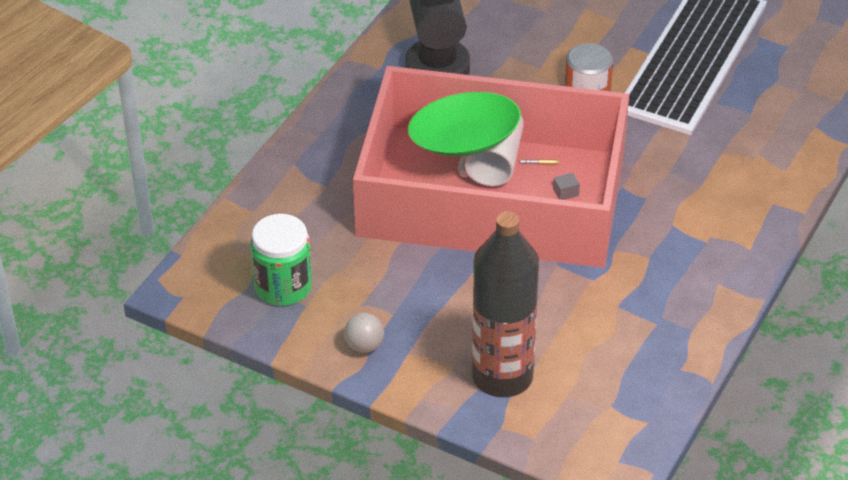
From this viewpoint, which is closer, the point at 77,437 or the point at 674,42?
the point at 674,42

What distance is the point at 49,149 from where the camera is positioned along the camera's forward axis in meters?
4.28

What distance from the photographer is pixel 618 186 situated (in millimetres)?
3215

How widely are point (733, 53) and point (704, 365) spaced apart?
67.7cm

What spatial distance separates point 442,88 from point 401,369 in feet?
1.67

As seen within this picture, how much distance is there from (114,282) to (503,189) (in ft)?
3.58

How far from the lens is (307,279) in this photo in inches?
119.32

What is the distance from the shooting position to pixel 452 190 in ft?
9.97

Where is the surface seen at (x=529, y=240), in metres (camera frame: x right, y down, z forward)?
(0.157, 0.001, 3.081)

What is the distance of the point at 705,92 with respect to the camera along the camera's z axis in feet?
10.97

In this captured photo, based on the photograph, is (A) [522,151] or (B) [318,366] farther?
(A) [522,151]

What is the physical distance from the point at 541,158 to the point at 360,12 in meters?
1.41

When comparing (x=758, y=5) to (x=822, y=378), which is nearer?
(x=758, y=5)

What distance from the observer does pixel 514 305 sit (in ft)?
9.13

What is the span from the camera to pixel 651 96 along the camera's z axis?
333.7cm

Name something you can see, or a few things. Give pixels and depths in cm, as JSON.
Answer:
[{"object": "keyboard", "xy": [691, 61], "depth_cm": 339.7}, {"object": "jar", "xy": [281, 259], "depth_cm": 297.3}]

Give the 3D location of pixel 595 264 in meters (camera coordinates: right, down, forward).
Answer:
(0.256, 0.037, 3.092)

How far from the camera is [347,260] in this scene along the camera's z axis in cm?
310.8
